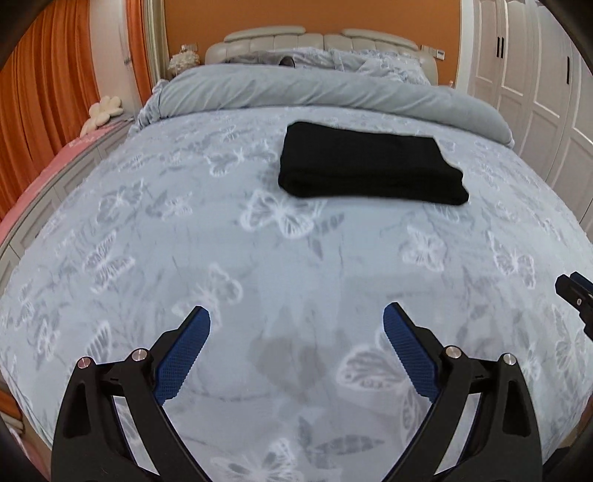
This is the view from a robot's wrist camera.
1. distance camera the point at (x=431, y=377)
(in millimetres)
Roughly 58 millimetres.
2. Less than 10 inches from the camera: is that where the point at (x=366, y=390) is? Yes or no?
yes
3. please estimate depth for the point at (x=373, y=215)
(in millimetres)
Roughly 298 millimetres from the viewpoint.
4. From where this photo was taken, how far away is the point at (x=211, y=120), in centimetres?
It's roughly 68.6 centimetres from the lens.
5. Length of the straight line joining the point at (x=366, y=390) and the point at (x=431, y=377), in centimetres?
Best guess: 12.1 centimetres.
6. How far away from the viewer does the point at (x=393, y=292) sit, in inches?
8.5 inches.
